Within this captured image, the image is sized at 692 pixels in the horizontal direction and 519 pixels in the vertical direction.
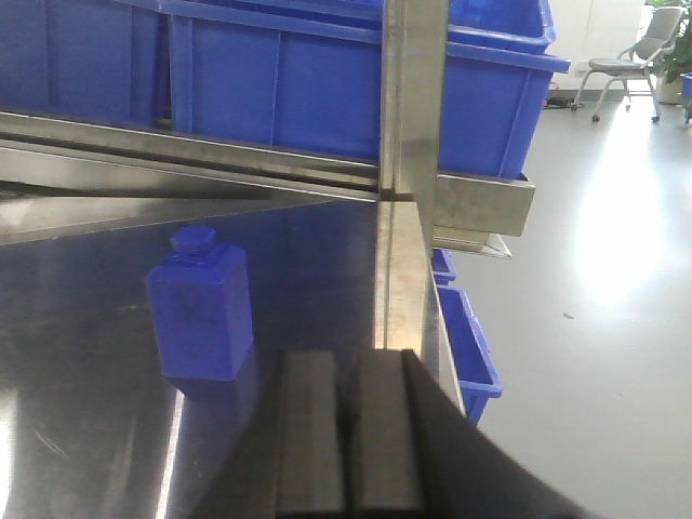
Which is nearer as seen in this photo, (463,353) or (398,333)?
(398,333)

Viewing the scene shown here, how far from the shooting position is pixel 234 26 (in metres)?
0.598

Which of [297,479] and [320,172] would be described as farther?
[320,172]

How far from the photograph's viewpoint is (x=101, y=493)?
9.89 inches

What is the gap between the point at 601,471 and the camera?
114.8 centimetres

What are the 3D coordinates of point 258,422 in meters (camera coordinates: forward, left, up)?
(0.090, 0.015, -0.030)

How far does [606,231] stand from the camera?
222.4 centimetres

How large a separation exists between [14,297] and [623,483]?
118.5 cm

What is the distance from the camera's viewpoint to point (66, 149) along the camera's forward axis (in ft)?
2.018

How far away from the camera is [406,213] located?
0.559 metres

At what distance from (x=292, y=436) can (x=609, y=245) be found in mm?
2266

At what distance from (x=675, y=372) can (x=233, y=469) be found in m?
1.654

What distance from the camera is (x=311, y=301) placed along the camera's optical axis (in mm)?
403

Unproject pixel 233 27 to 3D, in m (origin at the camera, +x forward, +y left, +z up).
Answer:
(0.599, 0.126, 0.239)

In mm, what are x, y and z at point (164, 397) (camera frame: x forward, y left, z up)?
(309, 104, -89)

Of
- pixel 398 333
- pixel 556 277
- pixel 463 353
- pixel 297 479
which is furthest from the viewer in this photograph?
pixel 556 277

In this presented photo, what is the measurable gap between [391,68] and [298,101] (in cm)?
13.6

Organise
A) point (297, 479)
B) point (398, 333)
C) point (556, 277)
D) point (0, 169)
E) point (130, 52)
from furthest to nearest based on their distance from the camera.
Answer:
point (556, 277) → point (130, 52) → point (0, 169) → point (398, 333) → point (297, 479)

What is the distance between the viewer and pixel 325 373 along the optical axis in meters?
0.102

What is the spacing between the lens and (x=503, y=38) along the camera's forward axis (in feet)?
1.943

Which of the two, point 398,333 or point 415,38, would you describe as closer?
point 398,333

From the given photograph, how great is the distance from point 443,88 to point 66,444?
0.446 m

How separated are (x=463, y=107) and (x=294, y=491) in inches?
23.57
